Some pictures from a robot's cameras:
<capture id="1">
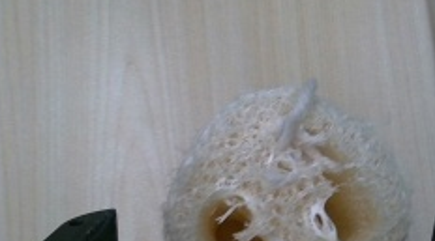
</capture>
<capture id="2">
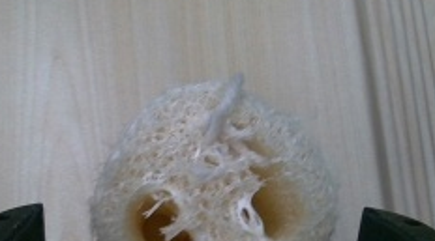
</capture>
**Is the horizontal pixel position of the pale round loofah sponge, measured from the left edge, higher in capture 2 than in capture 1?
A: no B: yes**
A: no

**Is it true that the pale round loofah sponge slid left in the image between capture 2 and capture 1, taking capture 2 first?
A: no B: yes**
A: no

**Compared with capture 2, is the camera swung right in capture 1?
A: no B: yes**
A: no

